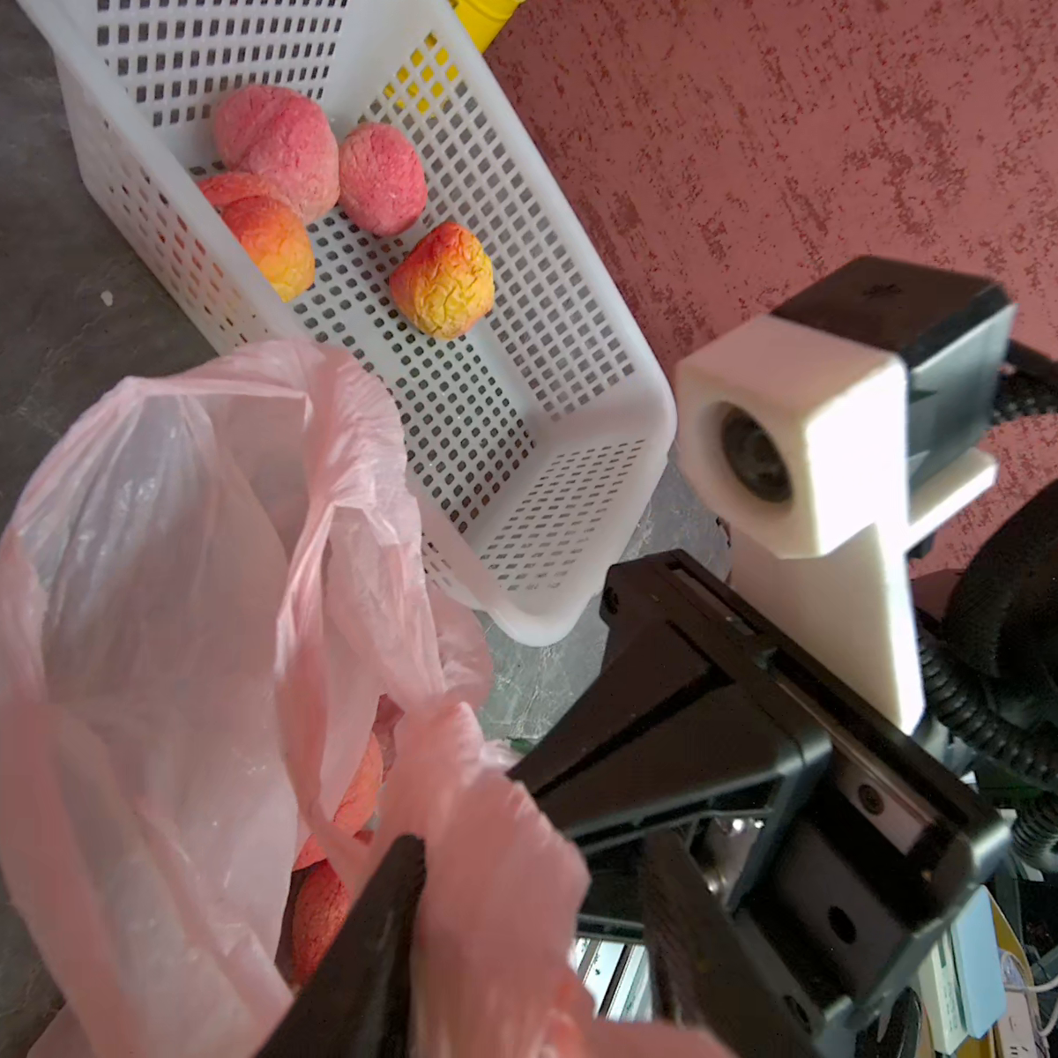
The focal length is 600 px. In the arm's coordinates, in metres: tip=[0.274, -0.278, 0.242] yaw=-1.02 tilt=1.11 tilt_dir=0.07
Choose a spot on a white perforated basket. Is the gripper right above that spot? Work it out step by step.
White perforated basket: at (539, 416)
Going straight down, the gripper lands at: (154, 843)
Error right in the picture ~ 0.206 m
Error up in the picture ~ 0.290 m
Picture right, in the arm's axes = (cos(yaw), sin(yaw)) = (cos(-1.02), sin(-1.02)) = (0.523, -0.852)
Picture up, in the arm's axes = (-sin(yaw), cos(yaw)) = (0.852, 0.523)
Move = error right * picture right + error up * picture up = 0.206 * (0.523, -0.852) + 0.290 * (0.852, 0.523) = (0.355, -0.024) m
New position = tip + move = (0.274, -0.278) + (0.355, -0.024) = (0.629, -0.302) m
Length of the move = sqrt(0.355**2 + (-0.024)**2) = 0.356 m
Lined up (within 0.02 m)? 0.356 >= 0.02, so no
